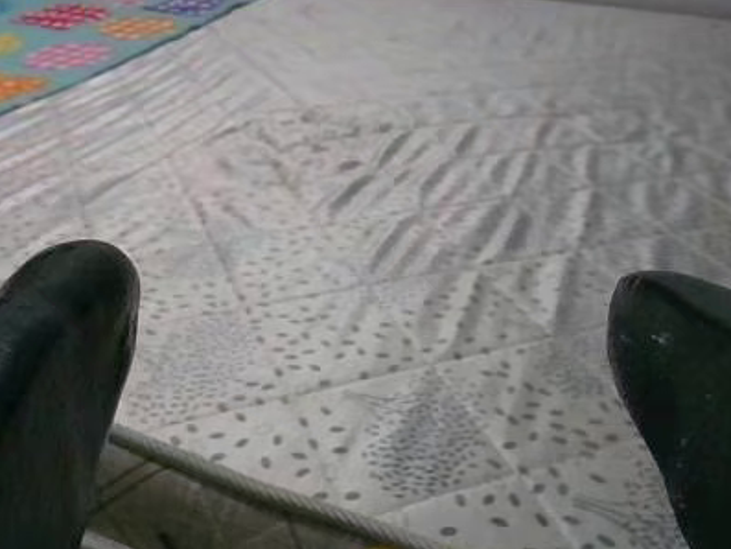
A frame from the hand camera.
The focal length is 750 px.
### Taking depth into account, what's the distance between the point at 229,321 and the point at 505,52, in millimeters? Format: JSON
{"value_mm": 811}

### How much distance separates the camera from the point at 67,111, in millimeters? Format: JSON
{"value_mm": 897}

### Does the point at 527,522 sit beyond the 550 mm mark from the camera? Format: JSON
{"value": false}

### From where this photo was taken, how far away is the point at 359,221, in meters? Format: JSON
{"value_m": 0.683}

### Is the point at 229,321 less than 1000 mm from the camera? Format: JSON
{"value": true}

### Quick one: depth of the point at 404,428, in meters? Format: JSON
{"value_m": 0.464}

